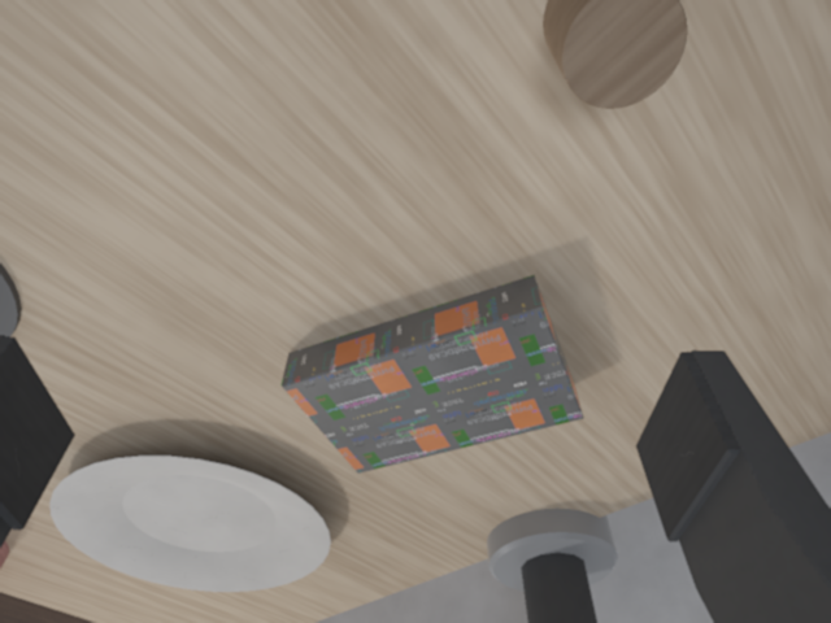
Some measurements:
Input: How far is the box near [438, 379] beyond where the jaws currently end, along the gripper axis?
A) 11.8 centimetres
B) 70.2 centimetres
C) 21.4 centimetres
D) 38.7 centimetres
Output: A)
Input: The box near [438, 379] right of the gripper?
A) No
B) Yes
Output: B)
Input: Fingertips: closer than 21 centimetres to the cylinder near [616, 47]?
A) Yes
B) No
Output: A)
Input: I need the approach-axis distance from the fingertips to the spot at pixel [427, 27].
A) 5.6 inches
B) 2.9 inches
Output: A)
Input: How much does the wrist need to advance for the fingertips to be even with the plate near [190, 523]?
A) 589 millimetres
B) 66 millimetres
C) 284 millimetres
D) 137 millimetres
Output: D)
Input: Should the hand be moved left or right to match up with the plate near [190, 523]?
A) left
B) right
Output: A)
